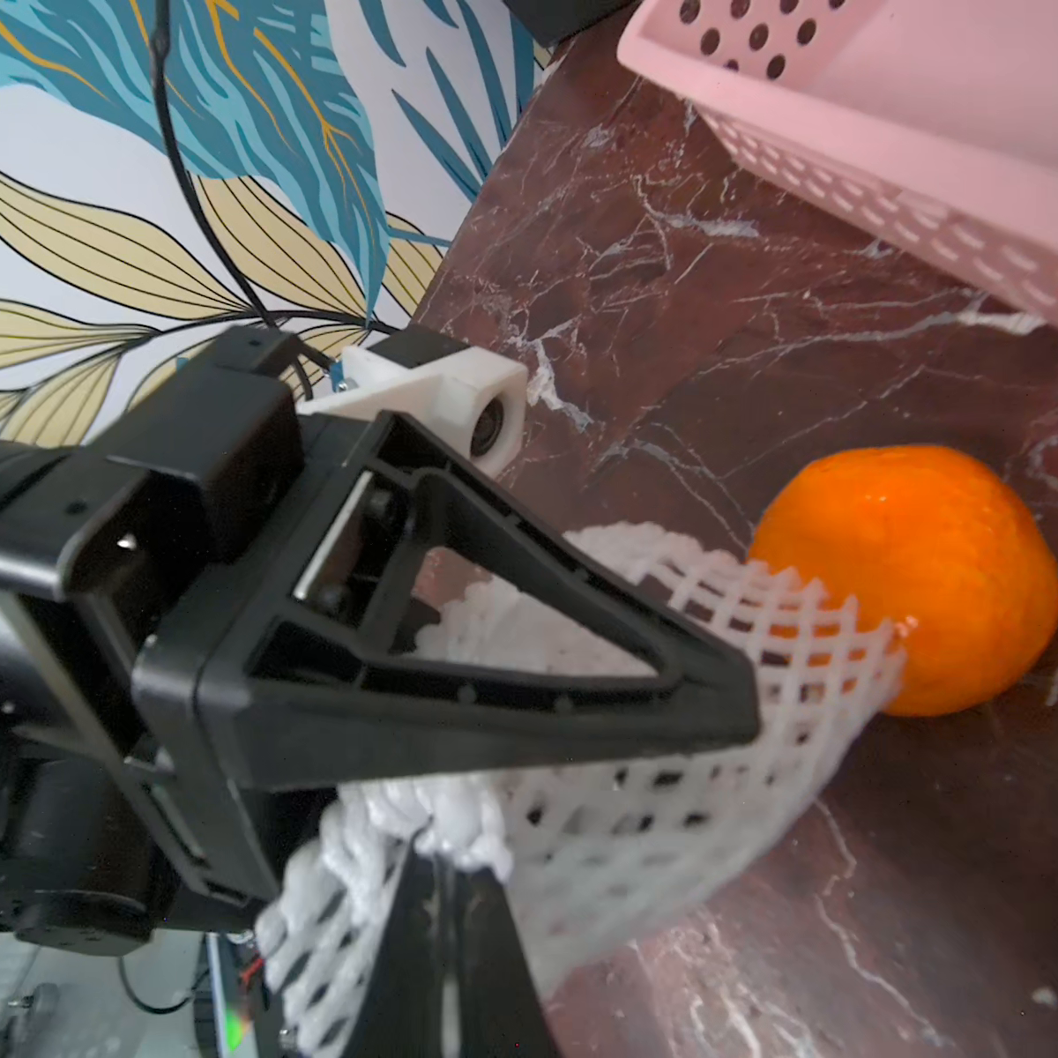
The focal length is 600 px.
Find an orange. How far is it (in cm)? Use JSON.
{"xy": [903, 523], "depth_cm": 13.9}
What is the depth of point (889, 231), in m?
0.20
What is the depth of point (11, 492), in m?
0.11
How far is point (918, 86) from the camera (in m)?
0.22
